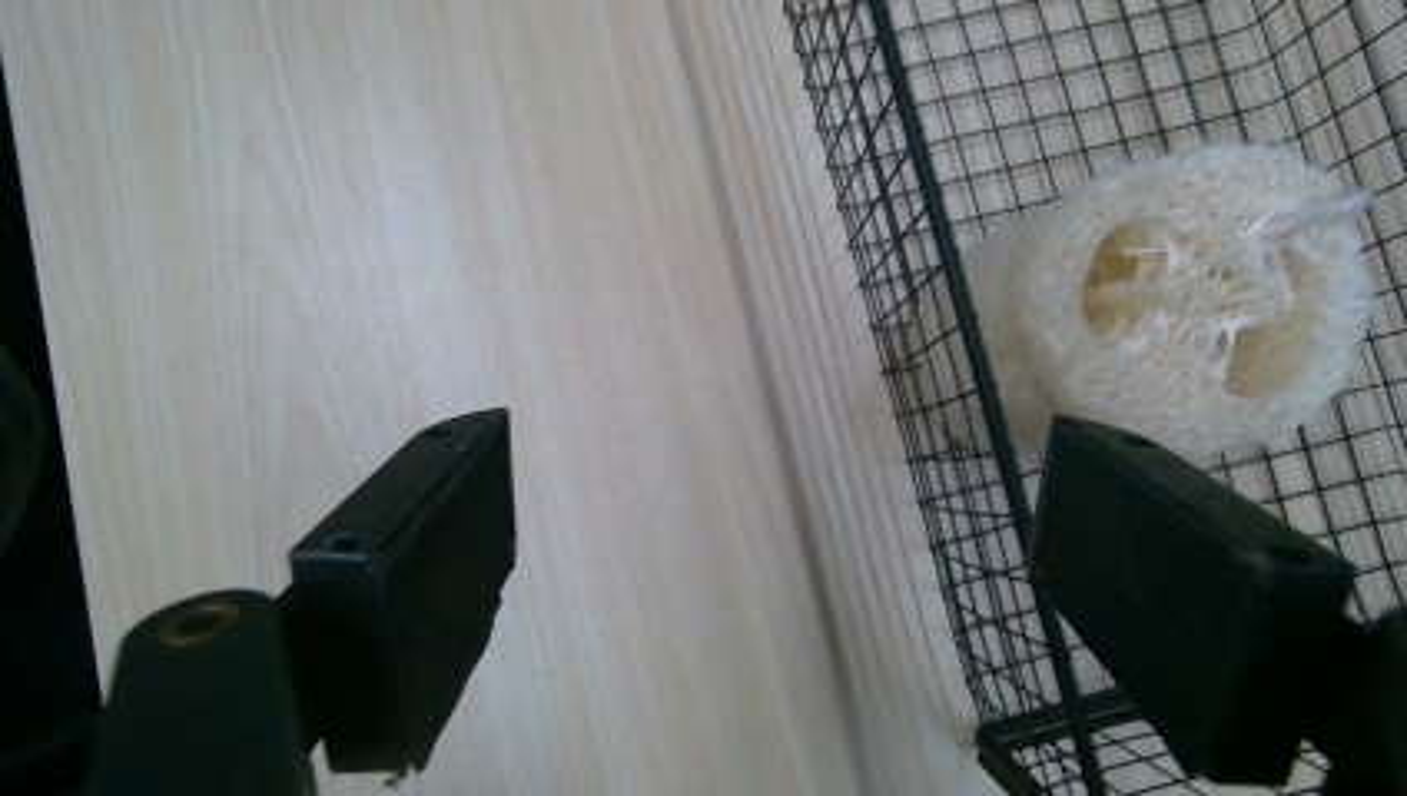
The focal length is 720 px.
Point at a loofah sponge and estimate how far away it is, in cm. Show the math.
Position in the image: (1176, 290)
Opposite edges: (1148, 165), (1219, 448)
Apparent size = sqrt((1219 - 1148)**2 + (448 - 165)**2) = 292 px
Actual size ~ 5.7 cm
Distance = focal length * actual size / apparent size = 720 * 5.7 / 292 = 14.1 cm
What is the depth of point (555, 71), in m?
0.227
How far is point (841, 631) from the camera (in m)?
0.209
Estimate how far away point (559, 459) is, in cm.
21.3
